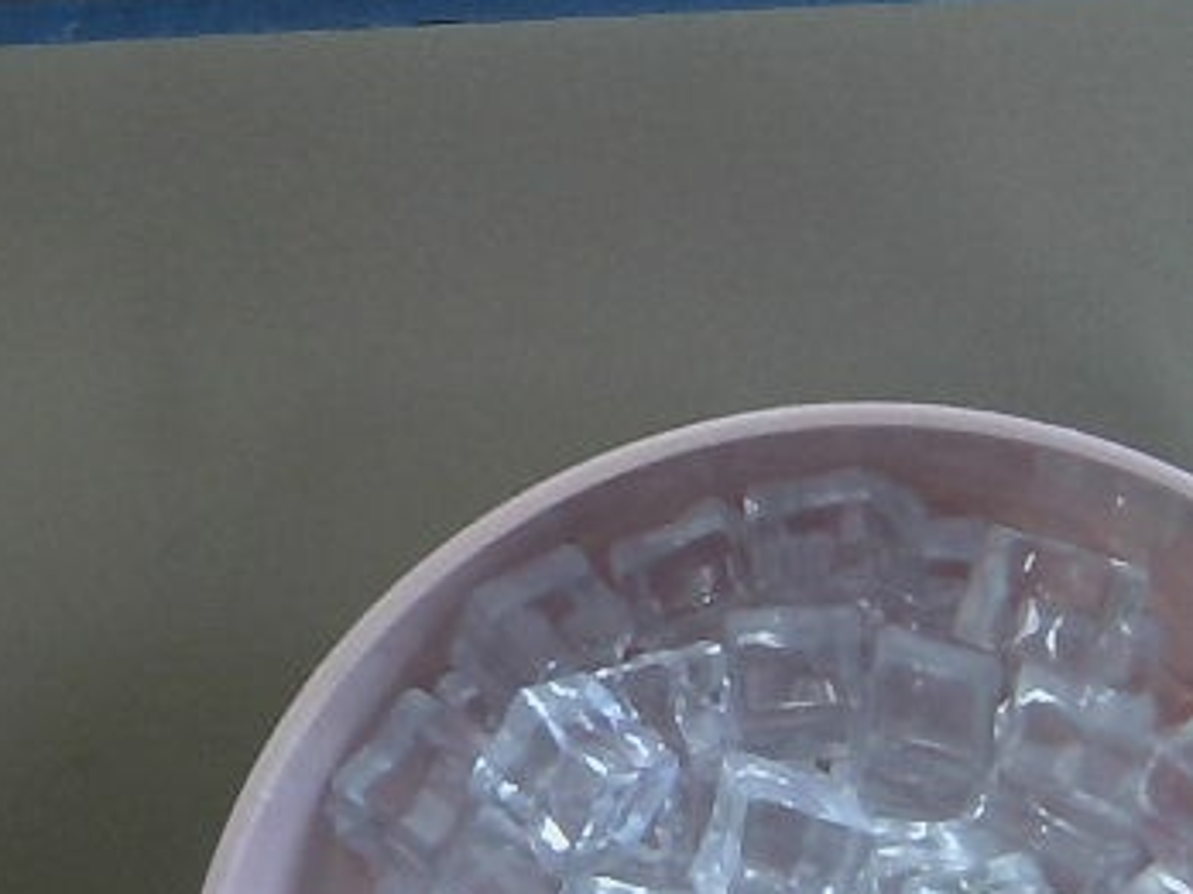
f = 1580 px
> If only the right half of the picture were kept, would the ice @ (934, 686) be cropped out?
no
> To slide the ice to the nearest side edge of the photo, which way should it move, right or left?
right
